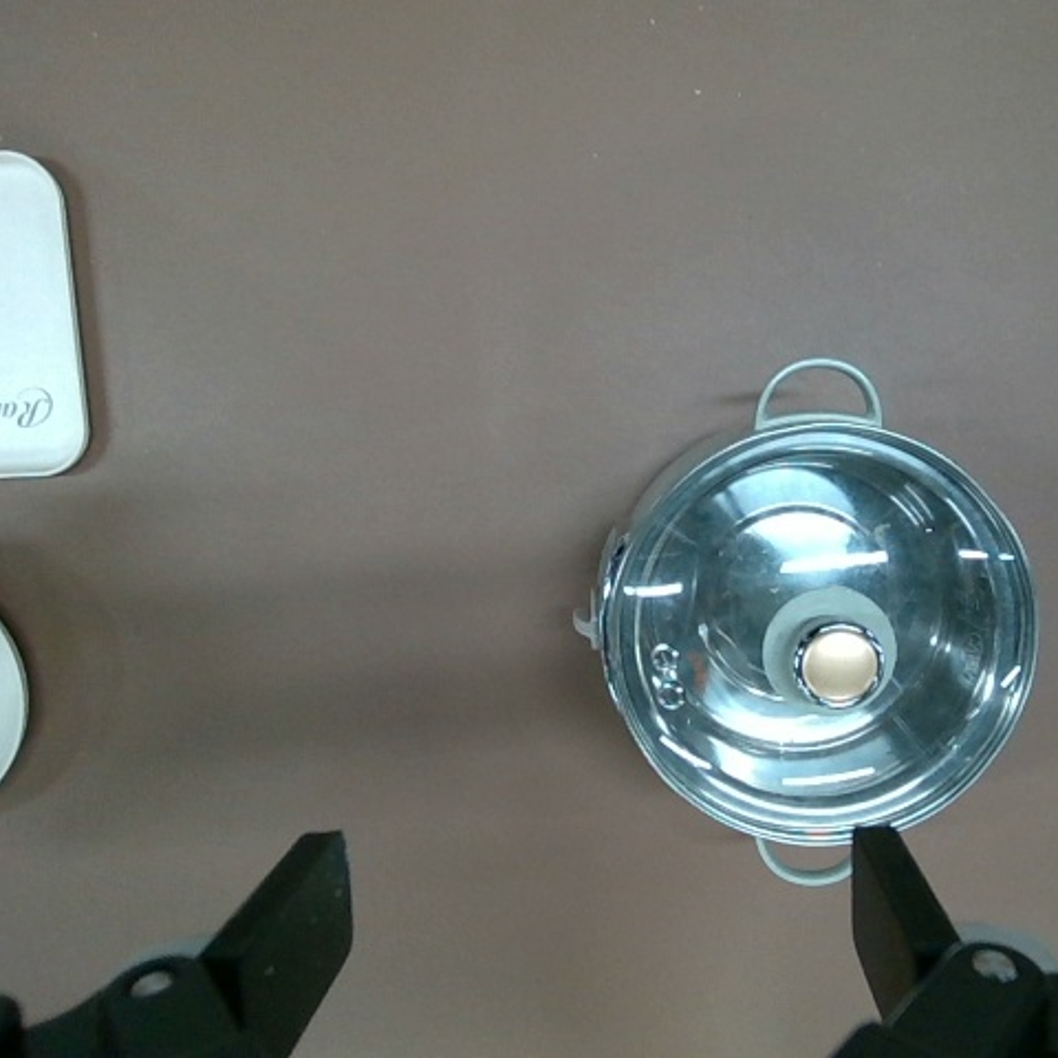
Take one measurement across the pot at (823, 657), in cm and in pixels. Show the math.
Real size ≈ 24.2 cm
Opposite edges: (665, 779), (967, 477)
Size in the image = √((967 − 665)² + (779 − 477)²) = 427 px
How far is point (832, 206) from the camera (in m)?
0.580
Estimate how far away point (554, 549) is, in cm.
60.8
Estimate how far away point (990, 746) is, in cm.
48.9
